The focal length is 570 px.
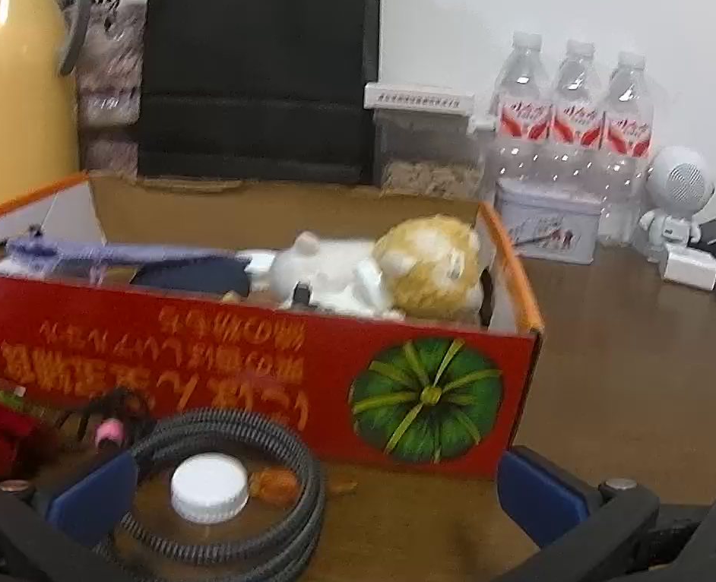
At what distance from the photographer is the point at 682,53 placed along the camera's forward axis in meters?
0.559

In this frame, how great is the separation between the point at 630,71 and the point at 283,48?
15.01 inches

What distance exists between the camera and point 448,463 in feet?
0.741

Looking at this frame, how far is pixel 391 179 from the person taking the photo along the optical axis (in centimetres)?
55.6

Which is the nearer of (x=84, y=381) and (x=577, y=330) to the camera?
(x=84, y=381)

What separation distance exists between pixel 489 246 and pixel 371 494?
0.618 feet

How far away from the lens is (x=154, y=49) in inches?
21.94

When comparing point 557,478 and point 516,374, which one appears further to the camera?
point 516,374

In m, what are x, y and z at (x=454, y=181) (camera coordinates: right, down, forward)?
(0.095, -0.107, 0.547)

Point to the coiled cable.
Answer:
[237,526]

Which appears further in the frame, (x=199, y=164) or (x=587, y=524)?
(x=199, y=164)

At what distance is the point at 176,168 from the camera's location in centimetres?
59.6

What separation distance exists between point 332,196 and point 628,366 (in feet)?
0.794

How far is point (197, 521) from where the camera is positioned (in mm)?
192

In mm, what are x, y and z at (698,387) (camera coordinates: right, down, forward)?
(223, 60, 318)

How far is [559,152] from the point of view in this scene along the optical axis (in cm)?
58.5

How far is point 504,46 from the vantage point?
601 millimetres

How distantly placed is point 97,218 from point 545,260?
413mm
